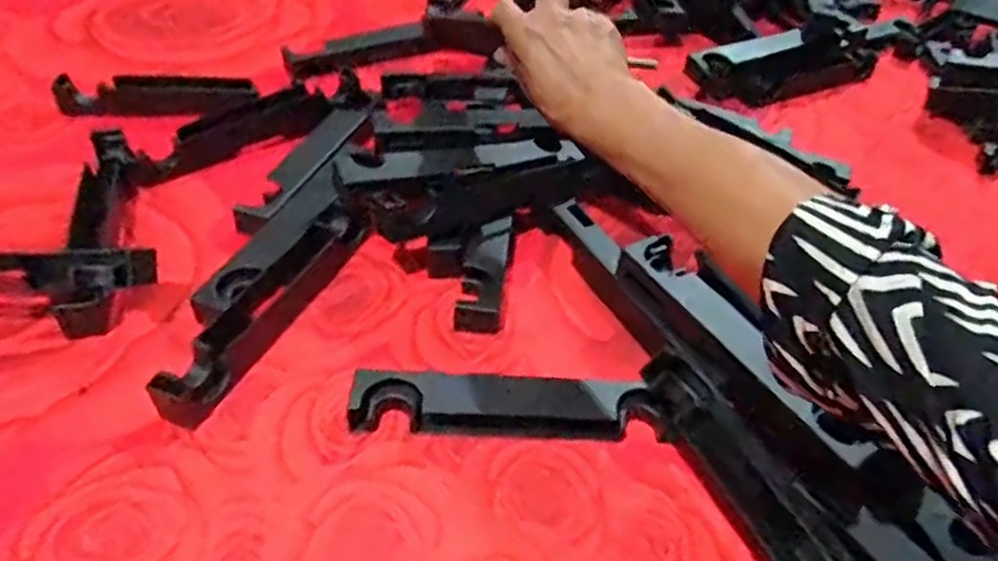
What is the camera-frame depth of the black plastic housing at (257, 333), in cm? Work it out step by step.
Edge pixels: (160, 416), (361, 216)
True size across the view ≈ 18.4 cm
Size in pixels = √((361 - 160)² + (416 - 216)²) = 284 px
Focal length ≈ 710 px
Distance from the camera = focal length · true size / size in pixels = 710 · 18.4 / 284 = 46.0 cm
